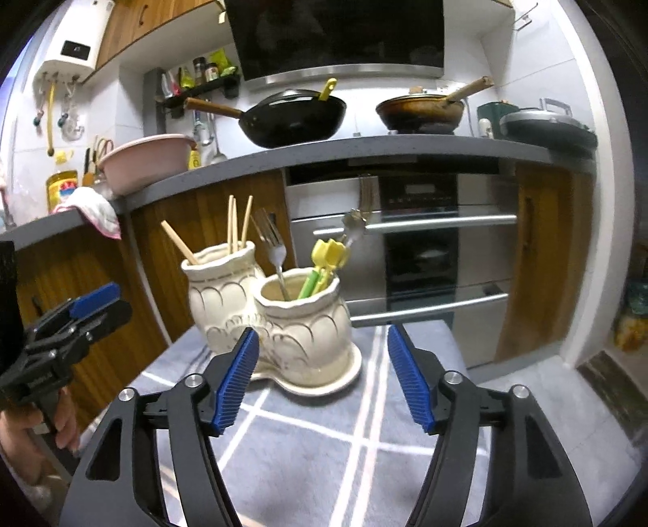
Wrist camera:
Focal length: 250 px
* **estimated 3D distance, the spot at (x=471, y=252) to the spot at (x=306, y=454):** 57 cm.
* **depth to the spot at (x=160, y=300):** 63 cm.
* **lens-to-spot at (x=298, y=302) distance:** 20 cm.
